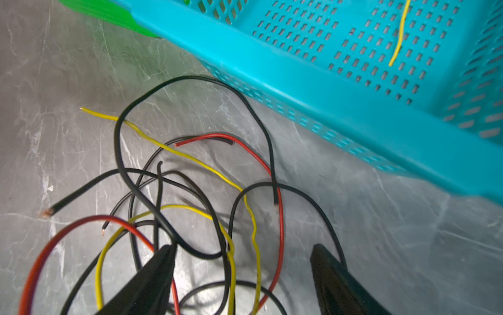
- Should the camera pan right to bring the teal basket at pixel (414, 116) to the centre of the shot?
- Yes
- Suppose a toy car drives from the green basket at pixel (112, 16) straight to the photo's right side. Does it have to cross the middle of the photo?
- Yes
